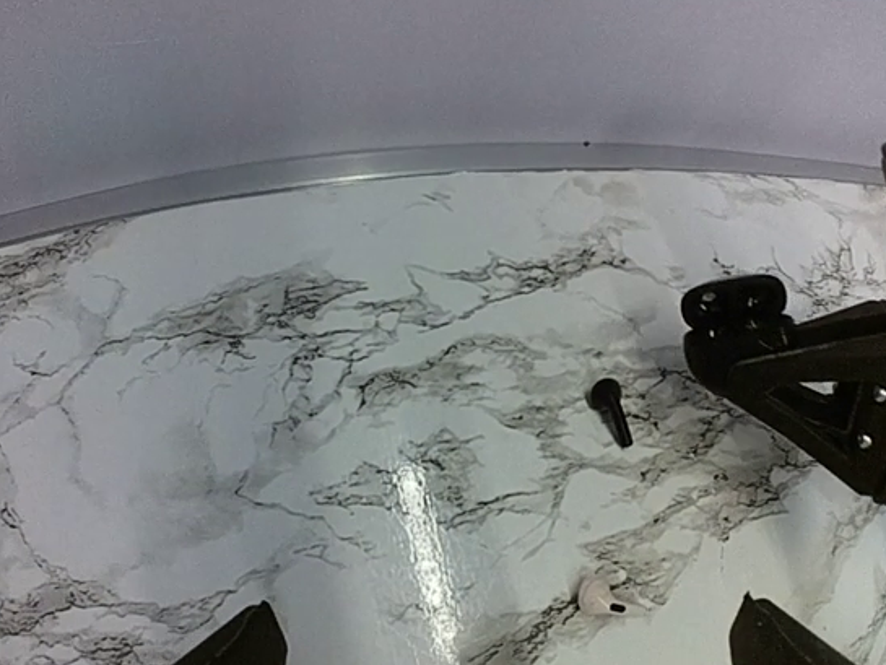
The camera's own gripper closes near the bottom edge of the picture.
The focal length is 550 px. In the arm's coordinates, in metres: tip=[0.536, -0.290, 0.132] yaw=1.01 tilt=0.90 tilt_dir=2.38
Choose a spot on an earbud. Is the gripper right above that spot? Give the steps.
Earbud: at (599, 599)
Where the gripper would land: (435, 621)
Offset right in the picture ≈ 0.068 m
Offset up in the picture ≈ 0.008 m
Picture right, in the arm's axes = (cos(yaw), sin(yaw)) = (cos(1.01), sin(1.01)) = (0.532, 0.847)
Picture up, in the arm's axes = (-sin(yaw), cos(yaw)) = (-0.847, 0.532)
Move = offset right × picture right + offset up × picture up = 0.068 × (0.532, 0.847) + 0.008 × (-0.847, 0.532) = (0.029, 0.062) m
Goal = tip + move = (0.536, -0.290) + (0.029, 0.062) = (0.565, -0.228) m
Distance to move = √(0.029² + 0.062²) = 0.068 m
Lined up (within 0.02 m)? 0.068 ≥ 0.02, so no
